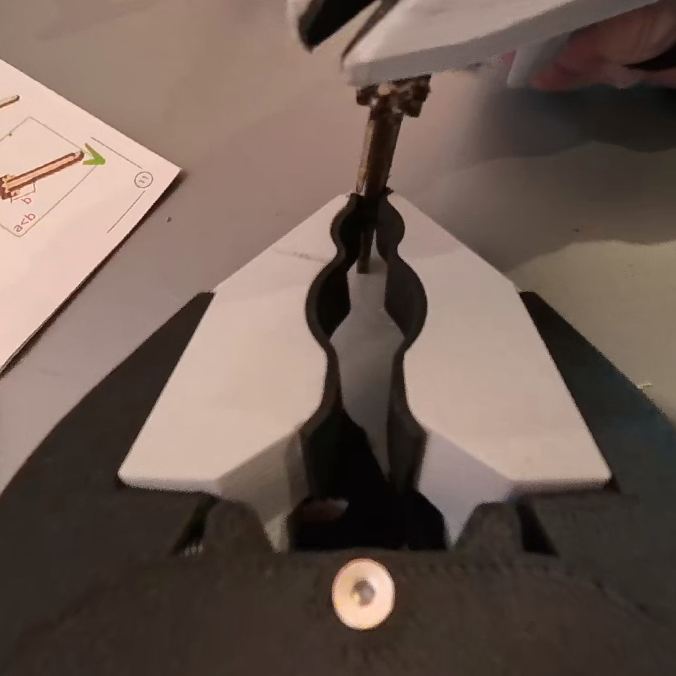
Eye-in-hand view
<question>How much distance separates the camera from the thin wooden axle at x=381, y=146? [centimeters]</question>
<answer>10.2</answer>
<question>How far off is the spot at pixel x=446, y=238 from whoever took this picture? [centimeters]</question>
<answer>10.6</answer>
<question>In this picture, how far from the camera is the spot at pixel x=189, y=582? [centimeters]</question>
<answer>5.6</answer>
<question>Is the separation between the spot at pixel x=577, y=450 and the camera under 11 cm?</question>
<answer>yes</answer>
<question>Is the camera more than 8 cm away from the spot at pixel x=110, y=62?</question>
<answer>yes</answer>
